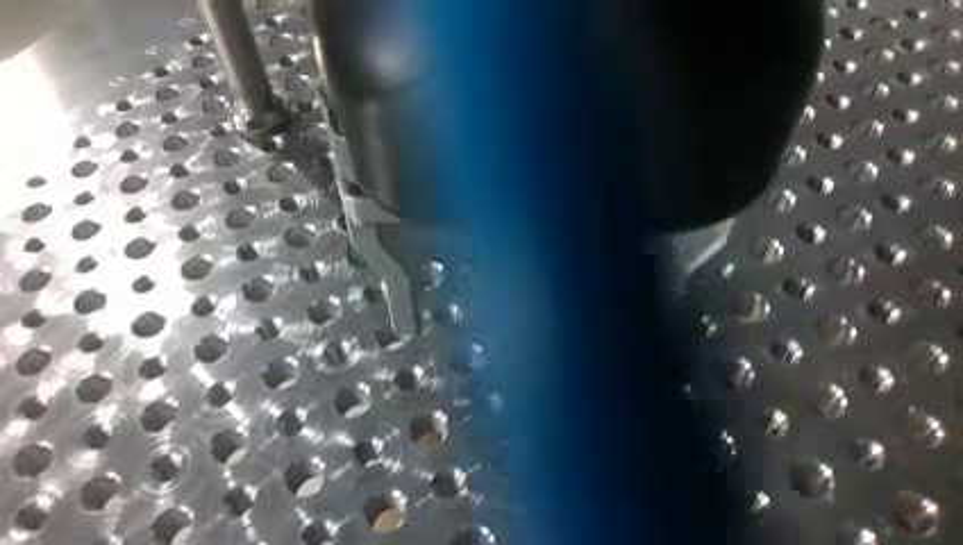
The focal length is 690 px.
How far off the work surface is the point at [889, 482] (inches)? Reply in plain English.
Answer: It's 0.0 inches up.
